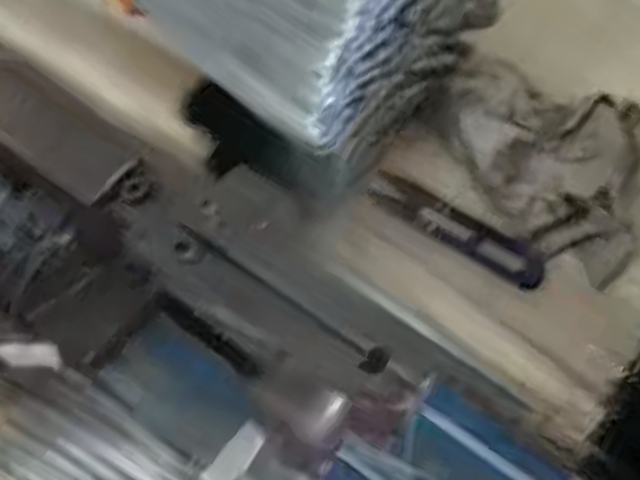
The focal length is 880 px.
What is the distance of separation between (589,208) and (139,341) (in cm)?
26.1

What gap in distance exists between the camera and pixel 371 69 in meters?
0.473

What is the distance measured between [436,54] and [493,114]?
54 mm

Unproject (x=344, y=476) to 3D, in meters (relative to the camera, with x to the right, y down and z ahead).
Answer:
(0.011, 0.105, 0.393)

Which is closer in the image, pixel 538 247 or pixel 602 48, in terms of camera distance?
pixel 538 247

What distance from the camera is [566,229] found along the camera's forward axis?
495 mm

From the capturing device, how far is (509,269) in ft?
1.630

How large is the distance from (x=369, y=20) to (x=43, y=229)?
20.0cm

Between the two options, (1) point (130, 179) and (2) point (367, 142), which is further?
(2) point (367, 142)

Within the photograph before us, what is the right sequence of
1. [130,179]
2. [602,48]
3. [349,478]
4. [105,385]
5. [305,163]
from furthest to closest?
[602,48] > [305,163] > [105,385] > [349,478] > [130,179]

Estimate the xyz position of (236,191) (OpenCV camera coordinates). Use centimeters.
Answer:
(-3.3, -1.9, 34.6)

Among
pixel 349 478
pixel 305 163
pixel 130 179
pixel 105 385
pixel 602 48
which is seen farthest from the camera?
pixel 602 48

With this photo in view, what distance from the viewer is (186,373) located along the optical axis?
1.468 feet

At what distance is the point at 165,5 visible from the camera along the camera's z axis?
54.2cm

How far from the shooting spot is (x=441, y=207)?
0.515m

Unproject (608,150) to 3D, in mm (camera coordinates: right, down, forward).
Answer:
(166, -51, 498)

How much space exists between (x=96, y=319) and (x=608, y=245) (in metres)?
0.280

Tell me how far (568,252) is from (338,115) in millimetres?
151

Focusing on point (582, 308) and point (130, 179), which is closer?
point (130, 179)

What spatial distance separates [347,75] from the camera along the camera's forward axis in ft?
1.522

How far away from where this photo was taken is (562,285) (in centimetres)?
48.8

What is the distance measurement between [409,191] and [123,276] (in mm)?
176

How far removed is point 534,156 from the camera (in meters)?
0.507
